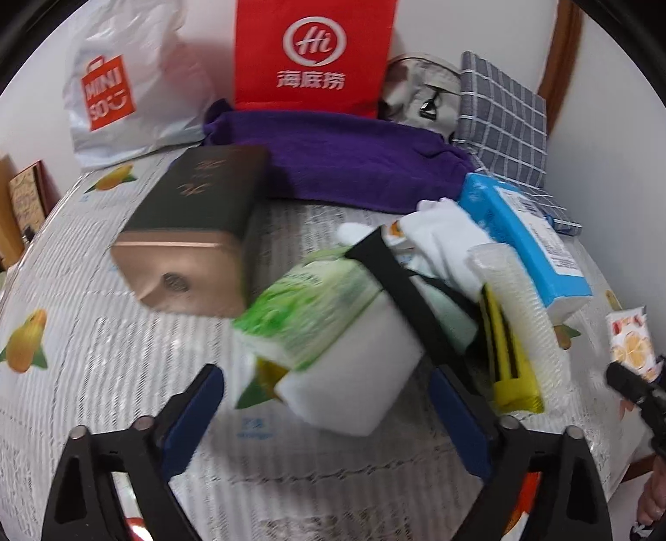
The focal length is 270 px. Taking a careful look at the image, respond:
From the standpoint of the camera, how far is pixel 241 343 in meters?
0.148

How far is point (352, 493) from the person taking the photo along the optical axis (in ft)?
0.323

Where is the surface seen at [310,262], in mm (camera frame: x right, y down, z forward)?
(-13, -4, 155)

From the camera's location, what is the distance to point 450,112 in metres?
0.369

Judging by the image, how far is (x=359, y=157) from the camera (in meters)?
0.330

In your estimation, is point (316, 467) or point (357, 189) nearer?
point (316, 467)

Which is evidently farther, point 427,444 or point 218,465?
point 427,444

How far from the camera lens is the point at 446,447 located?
0.118 m

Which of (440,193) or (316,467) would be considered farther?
(440,193)

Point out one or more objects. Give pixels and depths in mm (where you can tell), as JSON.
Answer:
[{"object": "blue wipes pack", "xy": [527, 244], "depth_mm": 173}, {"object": "purple towel", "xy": [345, 157], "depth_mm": 320}, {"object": "white foam block", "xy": [354, 382], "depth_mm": 105}, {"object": "green tissue pack", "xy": [306, 309], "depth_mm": 117}, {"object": "fruit-print cover", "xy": [93, 339]}, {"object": "clear bag", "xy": [528, 310]}]

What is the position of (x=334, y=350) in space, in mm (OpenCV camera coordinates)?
(1, 34, 111)

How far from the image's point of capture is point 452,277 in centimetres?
16.1

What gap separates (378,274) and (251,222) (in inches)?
3.07

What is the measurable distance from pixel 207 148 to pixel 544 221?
0.322 metres

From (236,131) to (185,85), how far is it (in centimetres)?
10.8

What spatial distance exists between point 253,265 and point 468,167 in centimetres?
32.2

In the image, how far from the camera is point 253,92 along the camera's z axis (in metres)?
0.322

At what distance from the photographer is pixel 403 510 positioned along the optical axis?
0.093 m
